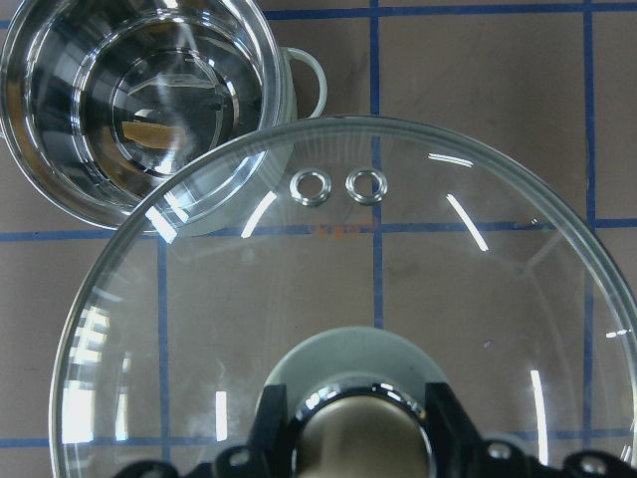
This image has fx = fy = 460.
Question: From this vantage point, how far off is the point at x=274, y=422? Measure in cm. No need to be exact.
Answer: ~13 cm

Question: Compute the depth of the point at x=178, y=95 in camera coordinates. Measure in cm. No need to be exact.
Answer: ~47 cm

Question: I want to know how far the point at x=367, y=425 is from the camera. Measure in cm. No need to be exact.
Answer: ~13 cm

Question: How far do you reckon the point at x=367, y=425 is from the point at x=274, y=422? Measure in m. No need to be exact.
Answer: ~0.03 m

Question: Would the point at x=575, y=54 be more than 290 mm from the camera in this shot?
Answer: Yes

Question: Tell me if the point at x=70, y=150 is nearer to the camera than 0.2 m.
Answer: No

